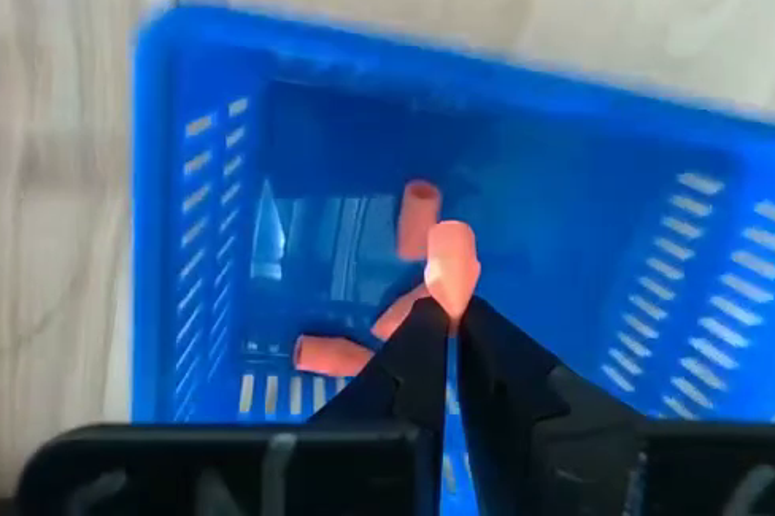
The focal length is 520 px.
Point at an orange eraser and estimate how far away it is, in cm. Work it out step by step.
Location: (421, 197)
Endpoints: (411, 259), (425, 181)
Span in the image = sqrt((425 - 411)^2 + (259 - 181)^2) = 79 px
Real span: about 2.3 cm
Depth = focal length * real span / span in the image = 520 * 2.3 / 79 = 15.1 cm
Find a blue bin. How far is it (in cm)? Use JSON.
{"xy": [675, 221], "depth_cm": 15.6}
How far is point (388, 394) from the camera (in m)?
0.064
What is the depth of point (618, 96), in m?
0.088
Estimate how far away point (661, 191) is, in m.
0.159
